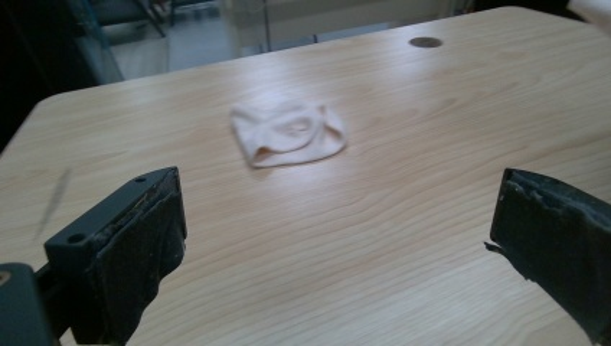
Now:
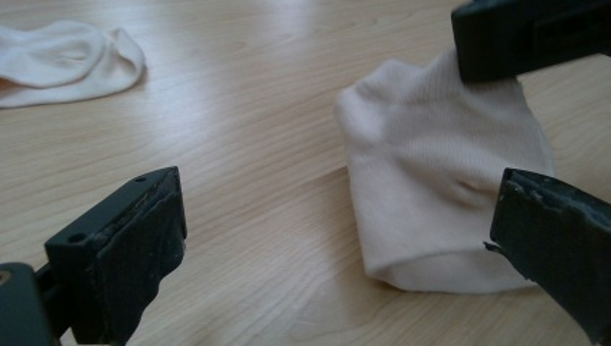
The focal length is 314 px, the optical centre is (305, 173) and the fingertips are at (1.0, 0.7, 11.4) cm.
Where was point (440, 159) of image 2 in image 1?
out of view
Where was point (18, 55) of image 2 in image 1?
[265, 129]
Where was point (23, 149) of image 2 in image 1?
[283, 197]
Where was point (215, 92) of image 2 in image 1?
[403, 156]
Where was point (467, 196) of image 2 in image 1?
out of view
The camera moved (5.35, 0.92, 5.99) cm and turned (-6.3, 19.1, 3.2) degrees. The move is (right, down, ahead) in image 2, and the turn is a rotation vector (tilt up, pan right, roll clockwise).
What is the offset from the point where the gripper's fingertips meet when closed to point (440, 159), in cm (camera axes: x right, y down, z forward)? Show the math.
Same point in image 1: out of view, so can't triangulate
Estimated depth ≈ 12.1 cm
Right of the camera = (x − centre x) × depth ÷ focal length = (440 − 305) × 12.1 ÷ 314 = 5.2 cm
Down from the camera = (y − centre y) × depth ÷ focal length = (159 − 173) × 12.1 ÷ 314 = -0.5 cm
Offset = (right, down, depth) − fingertips = (5.2, -0.5, 12.1) − (1.0, 0.7, 11.4) = (4.2, -1.2, 0.7) cm
Would the fingertips close on that exact spot? maybe
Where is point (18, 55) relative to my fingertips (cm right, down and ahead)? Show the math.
Same point in image 1: (265, 129)
Lens distortion: small
With the camera's turn undone = (265, 129) rotated by (6.3, -19.1, -3.2) degrees = (143, 92)
Shift in x = 143 − 18 = 125 px
Pixels from centre = 143 − 305 = -162 px
Depth = (focal length × move right − pixels from centre × move ahead) ÷ shift = (314 × 5.35 − (-162) × 5.99) ÷ 125 = (1679.9 − (-970.38)) ÷ 125 = 2650.28 ÷ 125 = 21.2 cm
Right of the camera ≈ -19.6 cm
Down from the camera ≈ -8.0 cm
Offset = (right, down, depth) − fingertips = (-19.6, -8.0, 21.2) − (1.0, 0.7, 11.4) = (-20.6, -8.7, 9.8) cm
Would the fingertips close on that exact spot? no
